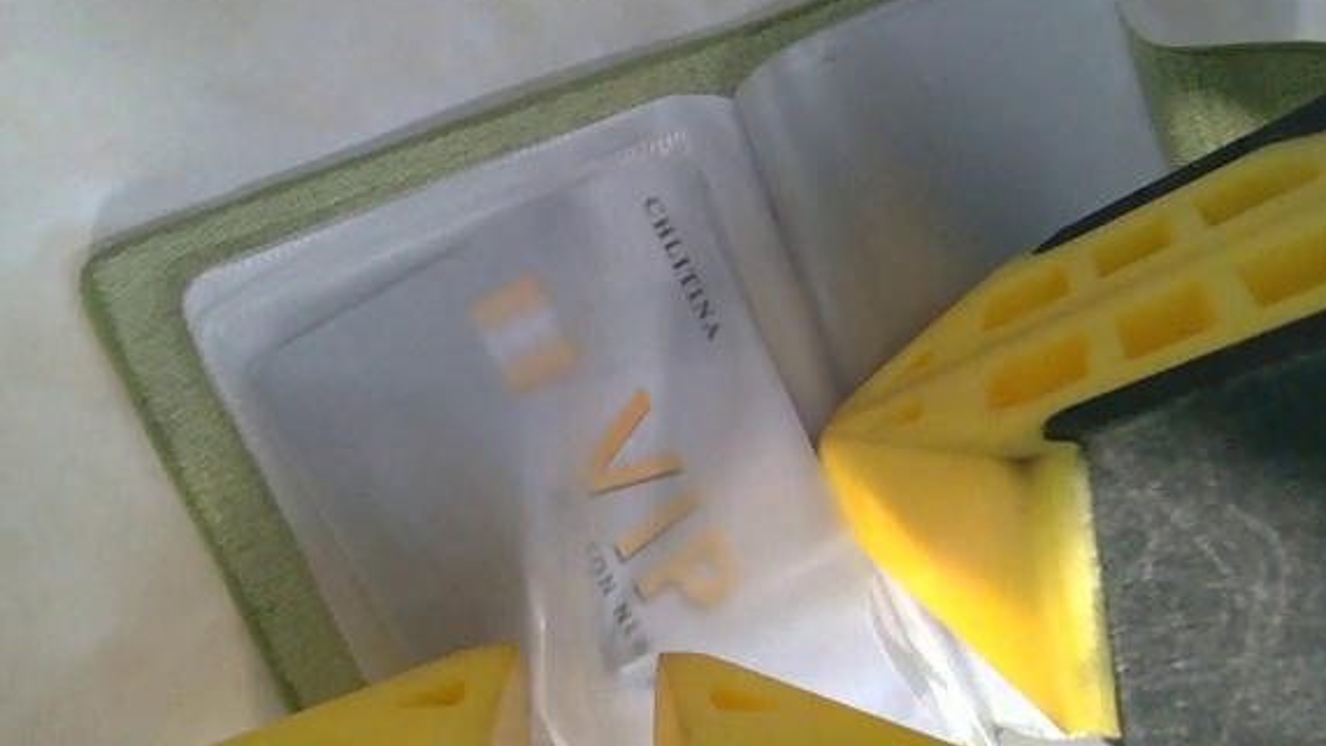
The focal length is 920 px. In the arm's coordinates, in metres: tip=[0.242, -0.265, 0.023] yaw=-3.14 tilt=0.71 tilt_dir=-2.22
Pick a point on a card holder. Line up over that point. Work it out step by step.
Card holder: at (175, 449)
Where the gripper would land: (561, 683)
Error right in the picture ≈ -0.039 m
Error up in the picture ≈ 0.025 m
Picture right, in the arm's axes = (cos(yaw), sin(yaw)) = (cos(-3.14), sin(-3.14)) = (-1.000, -0.002)
Picture up, in the arm's axes = (-sin(yaw), cos(yaw)) = (0.002, -1.000)
Move = error right × picture right + error up × picture up = -0.039 × (-1.000, -0.002) + 0.025 × (0.002, -1.000) = (0.039, -0.025) m
New position = tip + move = (0.242, -0.265) + (0.039, -0.025) = (0.281, -0.290) m
Distance to move = √(0.039² + (-0.025)²) = 0.046 m
Lined up to begin with (within 0.02 m)? 0.046 ≥ 0.02, so no
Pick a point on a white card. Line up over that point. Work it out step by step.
White card: at (621, 475)
Where the gripper would land: (561, 683)
Error right in the picture ≈ 0.007 m
Error up in the picture ≈ 0.022 m
Picture right, in the arm's axes = (cos(yaw), sin(yaw)) = (cos(-3.14), sin(-3.14)) = (-1.000, -0.002)
Picture up, in the arm's axes = (-sin(yaw), cos(yaw)) = (0.002, -1.000)
Move = error right × picture right + error up × picture up = 0.007 × (-1.000, -0.002) + 0.022 × (0.002, -1.000) = (-0.007, -0.022) m
New position = tip + move = (0.242, -0.265) + (-0.007, -0.022) = (0.235, -0.287) m
Distance to move = √((-0.007)² + (-0.022)²) = 0.023 m
Lined up to begin with (within 0.02 m)? 0.023 ≥ 0.02, so no
